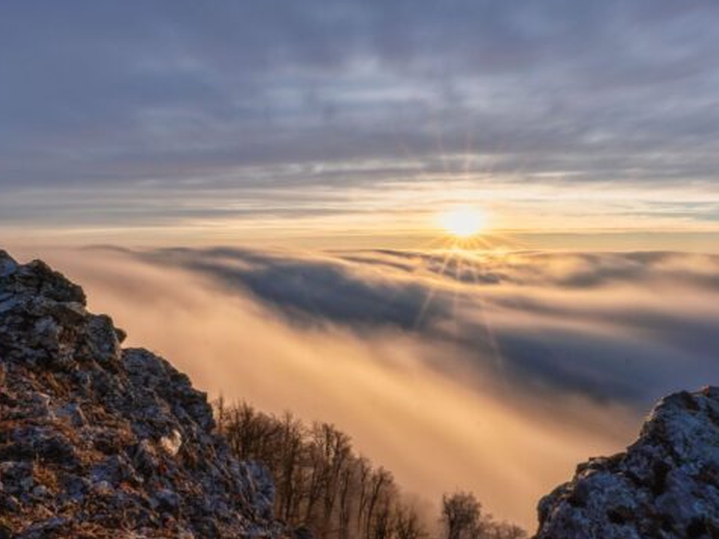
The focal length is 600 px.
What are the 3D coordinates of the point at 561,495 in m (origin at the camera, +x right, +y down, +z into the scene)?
(4.07, 4.64, 12.90)

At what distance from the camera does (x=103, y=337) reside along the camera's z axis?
24545 millimetres

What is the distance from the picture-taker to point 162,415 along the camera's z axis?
70.8 feet

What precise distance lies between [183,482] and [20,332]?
904 cm

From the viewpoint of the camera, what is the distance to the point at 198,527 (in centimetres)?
1675

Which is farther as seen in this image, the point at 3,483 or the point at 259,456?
the point at 259,456

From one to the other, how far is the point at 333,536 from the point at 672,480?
6460 centimetres

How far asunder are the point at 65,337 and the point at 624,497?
64.9ft

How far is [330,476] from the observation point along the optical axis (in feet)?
224

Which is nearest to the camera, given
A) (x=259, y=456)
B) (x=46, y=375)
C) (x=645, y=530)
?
(x=645, y=530)

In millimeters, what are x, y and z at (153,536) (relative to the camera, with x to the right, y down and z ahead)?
(-5067, 6416, 14463)

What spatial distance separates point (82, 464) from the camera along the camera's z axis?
15.5 meters

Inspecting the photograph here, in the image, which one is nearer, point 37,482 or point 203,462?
point 37,482

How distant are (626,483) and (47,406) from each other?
1569 cm

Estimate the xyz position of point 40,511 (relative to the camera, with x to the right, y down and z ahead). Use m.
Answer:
(-7.25, 5.40, 13.26)

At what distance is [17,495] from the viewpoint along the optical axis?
13446 millimetres

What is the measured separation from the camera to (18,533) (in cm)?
1225

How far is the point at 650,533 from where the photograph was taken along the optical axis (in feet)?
38.6

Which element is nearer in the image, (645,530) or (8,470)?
(645,530)

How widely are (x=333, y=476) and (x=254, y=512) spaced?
167ft

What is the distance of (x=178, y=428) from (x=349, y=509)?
6265 cm

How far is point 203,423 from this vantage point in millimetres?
24815

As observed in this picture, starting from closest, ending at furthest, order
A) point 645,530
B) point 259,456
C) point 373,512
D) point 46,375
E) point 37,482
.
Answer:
point 645,530 < point 37,482 < point 46,375 < point 259,456 < point 373,512
